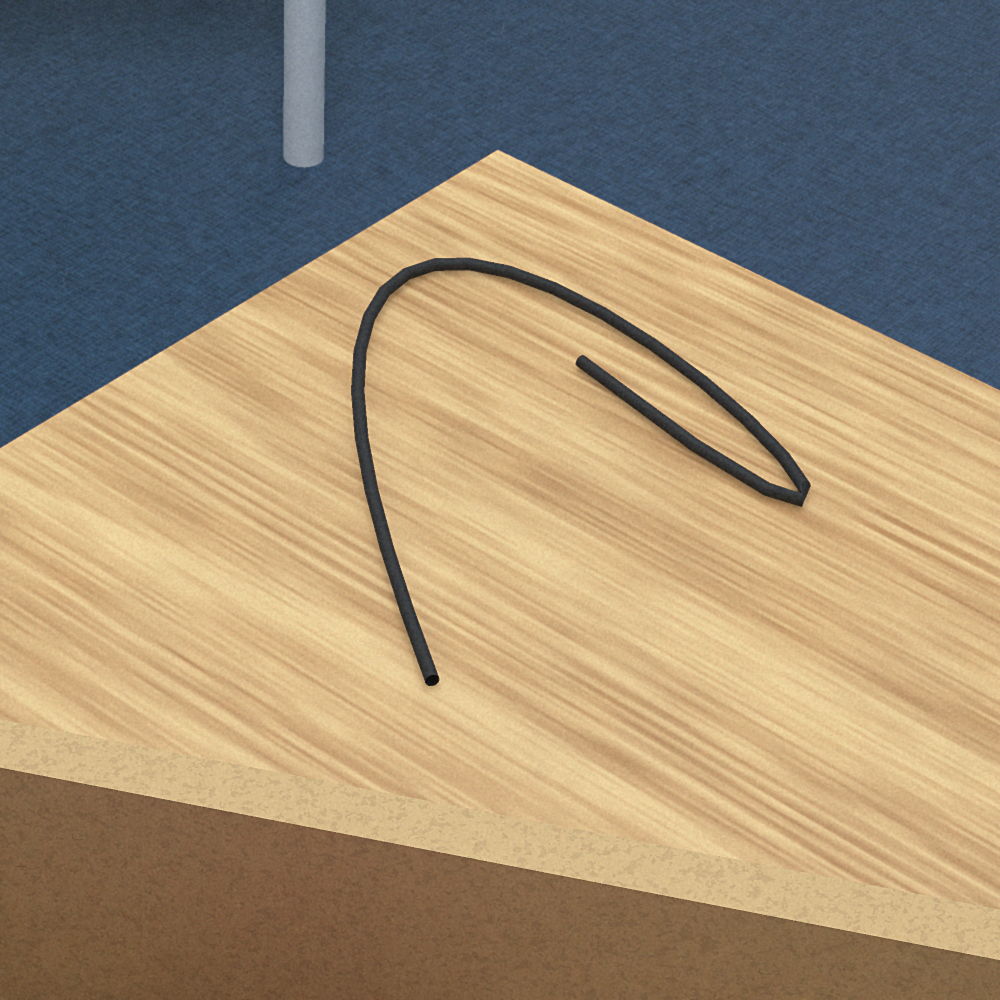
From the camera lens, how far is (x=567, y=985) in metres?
0.545

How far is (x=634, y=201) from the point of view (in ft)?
6.711

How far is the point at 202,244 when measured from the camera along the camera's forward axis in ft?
6.491

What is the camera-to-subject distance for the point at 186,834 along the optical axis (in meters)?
0.543

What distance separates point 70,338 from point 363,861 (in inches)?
54.45

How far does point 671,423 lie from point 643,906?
0.245m

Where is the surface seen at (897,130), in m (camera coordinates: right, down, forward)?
(0.287, -0.267, 2.136)

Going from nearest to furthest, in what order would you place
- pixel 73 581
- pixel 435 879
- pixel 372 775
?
pixel 435 879
pixel 372 775
pixel 73 581

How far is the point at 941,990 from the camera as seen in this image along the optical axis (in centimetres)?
52.5

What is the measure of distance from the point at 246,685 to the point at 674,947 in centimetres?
17.2

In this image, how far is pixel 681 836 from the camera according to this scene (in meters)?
0.644

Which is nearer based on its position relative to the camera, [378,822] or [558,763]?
[378,822]

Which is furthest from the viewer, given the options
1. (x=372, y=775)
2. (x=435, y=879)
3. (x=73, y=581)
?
(x=73, y=581)

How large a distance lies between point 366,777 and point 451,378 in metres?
0.151

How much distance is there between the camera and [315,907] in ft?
1.796

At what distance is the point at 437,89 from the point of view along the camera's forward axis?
2.151 metres

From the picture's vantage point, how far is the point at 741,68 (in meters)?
2.195

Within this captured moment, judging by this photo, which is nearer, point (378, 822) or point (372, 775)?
point (378, 822)

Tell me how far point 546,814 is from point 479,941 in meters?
0.105

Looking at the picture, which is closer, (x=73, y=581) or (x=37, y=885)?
(x=37, y=885)

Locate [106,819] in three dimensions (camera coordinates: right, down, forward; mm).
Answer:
(-72, 59, 545)

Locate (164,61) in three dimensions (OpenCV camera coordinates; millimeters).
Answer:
(-245, -320, 2163)

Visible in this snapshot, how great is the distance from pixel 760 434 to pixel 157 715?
0.592ft
